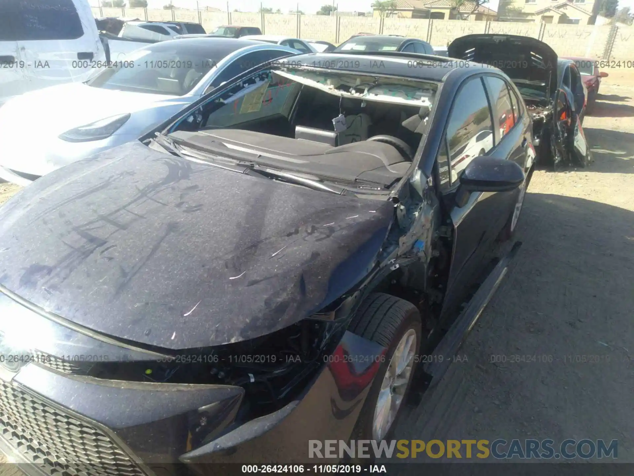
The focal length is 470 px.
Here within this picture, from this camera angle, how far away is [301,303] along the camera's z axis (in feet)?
5.47

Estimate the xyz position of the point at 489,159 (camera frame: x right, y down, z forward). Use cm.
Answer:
(93, -42, 253)

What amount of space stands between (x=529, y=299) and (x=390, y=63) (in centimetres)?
209

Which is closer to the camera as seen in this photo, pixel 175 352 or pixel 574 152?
pixel 175 352

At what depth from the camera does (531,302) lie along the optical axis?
3.64m

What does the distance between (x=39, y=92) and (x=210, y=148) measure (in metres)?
3.97

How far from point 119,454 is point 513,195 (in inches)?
133

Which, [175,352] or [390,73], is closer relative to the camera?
[175,352]

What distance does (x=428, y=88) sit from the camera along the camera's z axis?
111 inches

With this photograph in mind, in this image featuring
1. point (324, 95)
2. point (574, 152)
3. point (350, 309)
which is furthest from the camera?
point (574, 152)

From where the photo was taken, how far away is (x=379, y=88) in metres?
3.09

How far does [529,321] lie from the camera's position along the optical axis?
3.42 metres

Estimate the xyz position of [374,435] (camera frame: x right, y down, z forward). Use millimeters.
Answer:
(255, 867, 2066)

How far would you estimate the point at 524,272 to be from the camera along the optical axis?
4066 millimetres

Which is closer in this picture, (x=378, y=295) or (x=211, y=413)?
(x=211, y=413)

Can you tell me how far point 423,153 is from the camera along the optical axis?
2406mm

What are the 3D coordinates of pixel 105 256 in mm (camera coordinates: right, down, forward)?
(-829, 73, 1839)

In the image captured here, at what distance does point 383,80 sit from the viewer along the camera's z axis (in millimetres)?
3012

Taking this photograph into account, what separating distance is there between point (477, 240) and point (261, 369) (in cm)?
201

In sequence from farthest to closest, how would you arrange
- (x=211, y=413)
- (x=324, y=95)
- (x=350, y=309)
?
(x=324, y=95) > (x=350, y=309) > (x=211, y=413)

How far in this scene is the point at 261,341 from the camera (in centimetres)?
171

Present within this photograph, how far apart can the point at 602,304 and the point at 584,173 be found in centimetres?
403

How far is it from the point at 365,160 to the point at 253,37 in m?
10.4
